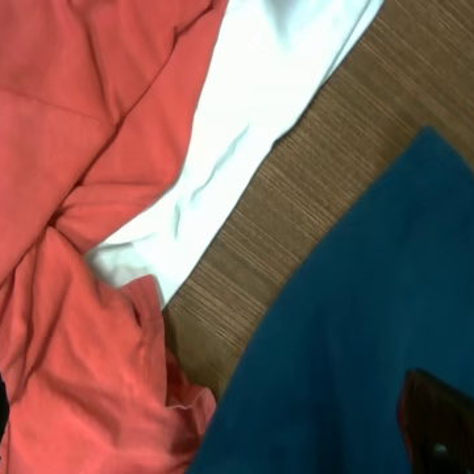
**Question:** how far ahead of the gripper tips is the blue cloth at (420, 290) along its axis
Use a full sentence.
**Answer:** The axial distance from the jaws to the blue cloth at (420, 290) is 0.153 m.

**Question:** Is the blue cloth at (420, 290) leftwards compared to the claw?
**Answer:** no

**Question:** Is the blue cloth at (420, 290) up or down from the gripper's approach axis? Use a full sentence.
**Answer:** In the gripper frame, the vertical direction toward the blue cloth at (420, 290) is down.

